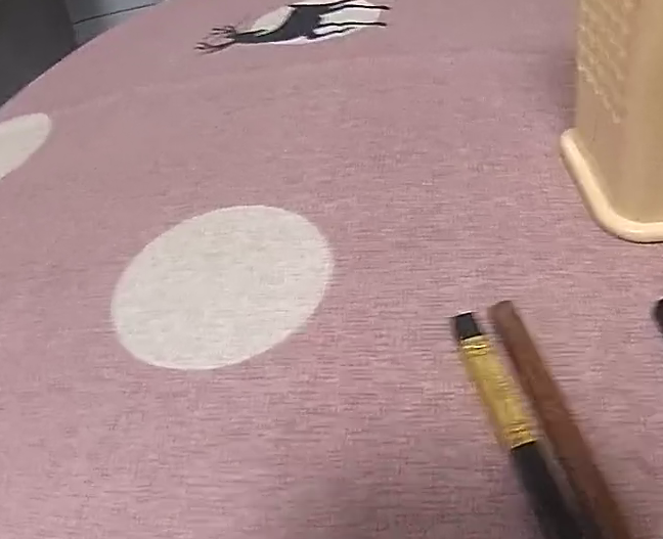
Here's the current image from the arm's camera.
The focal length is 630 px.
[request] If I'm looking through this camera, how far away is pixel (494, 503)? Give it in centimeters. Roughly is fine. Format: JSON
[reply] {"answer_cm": 13}
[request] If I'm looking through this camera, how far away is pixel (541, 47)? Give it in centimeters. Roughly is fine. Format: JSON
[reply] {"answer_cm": 28}
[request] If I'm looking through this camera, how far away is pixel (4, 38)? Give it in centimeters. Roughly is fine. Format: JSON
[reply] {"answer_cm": 70}
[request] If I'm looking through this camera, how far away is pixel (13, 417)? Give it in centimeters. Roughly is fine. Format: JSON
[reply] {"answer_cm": 17}
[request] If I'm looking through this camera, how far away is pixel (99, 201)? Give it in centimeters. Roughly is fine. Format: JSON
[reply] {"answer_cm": 24}
